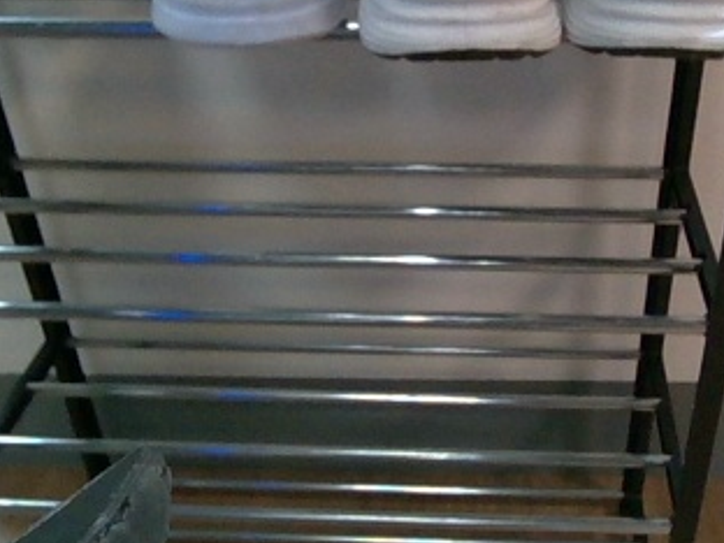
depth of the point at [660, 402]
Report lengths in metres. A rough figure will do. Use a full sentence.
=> Looking through the camera, the point at [660, 402] is about 0.68 metres away.
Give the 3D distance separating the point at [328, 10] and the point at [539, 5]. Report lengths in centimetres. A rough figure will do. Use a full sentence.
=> The vector from the point at [328, 10] to the point at [539, 5] has a length of 10 centimetres.
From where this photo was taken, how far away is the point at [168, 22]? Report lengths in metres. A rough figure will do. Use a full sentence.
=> The z-distance from the camera to the point at [168, 22] is 0.46 metres.
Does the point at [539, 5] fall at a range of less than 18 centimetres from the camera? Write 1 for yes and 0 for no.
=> 0
